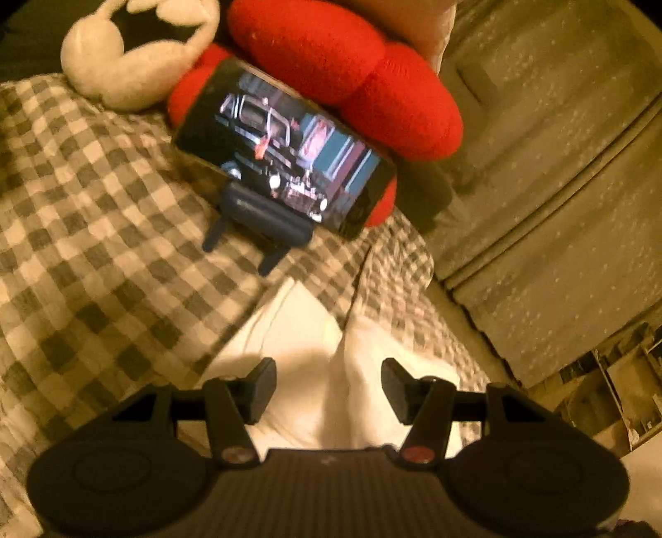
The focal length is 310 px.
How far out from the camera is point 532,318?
170.4 cm

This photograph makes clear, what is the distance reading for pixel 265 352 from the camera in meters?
0.18

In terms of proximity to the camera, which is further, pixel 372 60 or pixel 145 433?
pixel 372 60

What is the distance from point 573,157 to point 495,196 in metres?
0.59

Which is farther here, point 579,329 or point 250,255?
point 579,329

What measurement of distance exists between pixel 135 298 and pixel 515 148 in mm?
1891

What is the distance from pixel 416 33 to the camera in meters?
0.24

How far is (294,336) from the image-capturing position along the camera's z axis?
193mm

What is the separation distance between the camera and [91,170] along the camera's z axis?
170mm

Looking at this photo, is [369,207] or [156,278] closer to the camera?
[156,278]

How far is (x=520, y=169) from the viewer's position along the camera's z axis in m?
1.42

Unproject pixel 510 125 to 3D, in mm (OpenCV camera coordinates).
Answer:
(1035, -946, 1342)

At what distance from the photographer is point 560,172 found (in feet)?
4.30

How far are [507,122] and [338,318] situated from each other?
1.77 meters

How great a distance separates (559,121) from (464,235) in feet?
3.17

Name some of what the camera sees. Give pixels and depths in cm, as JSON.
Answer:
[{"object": "lit screen", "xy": [286, 166], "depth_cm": 20.5}, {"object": "small blue stand", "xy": [265, 217], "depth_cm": 20.6}, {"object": "red plush cushion", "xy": [344, 70], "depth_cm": 23.0}]

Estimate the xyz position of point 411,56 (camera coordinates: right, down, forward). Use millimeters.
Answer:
(88, -248, 247)

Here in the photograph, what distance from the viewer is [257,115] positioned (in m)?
0.18
